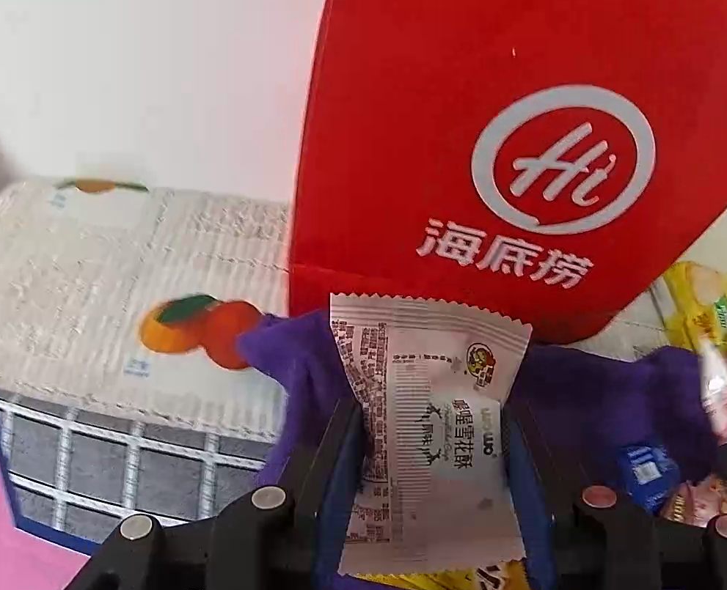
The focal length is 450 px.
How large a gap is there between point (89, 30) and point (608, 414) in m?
0.446

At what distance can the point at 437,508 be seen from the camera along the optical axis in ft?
0.347

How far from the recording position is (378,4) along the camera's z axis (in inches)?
5.04

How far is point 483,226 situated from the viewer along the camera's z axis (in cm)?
21.2

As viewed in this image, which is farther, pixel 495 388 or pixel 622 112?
pixel 622 112

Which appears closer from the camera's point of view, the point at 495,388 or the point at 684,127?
the point at 495,388

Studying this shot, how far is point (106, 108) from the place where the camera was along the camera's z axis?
27.5 cm

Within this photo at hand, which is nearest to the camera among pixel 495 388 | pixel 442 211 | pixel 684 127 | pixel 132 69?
pixel 495 388

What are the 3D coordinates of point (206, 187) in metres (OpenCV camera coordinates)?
(-0.126, -0.084, 0.336)

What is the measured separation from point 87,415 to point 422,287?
0.682ft

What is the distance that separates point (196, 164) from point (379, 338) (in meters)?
0.268

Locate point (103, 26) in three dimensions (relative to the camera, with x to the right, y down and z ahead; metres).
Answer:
(-0.182, -0.175, 0.225)

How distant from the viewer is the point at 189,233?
1.018ft

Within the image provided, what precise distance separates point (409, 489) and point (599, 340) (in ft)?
0.938

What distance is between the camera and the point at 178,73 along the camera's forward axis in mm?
261

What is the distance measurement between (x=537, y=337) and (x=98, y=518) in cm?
29.3

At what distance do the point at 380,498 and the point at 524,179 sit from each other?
0.145 m

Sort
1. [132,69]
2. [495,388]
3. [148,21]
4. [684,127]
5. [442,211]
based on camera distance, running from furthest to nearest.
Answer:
[132,69], [148,21], [442,211], [684,127], [495,388]

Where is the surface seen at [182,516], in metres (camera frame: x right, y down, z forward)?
(-0.096, 0.111, 0.197)

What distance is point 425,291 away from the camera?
10.14 inches

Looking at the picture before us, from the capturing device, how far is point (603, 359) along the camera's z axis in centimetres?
26.9

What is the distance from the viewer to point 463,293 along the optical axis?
256 mm

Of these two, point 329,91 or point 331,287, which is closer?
point 329,91
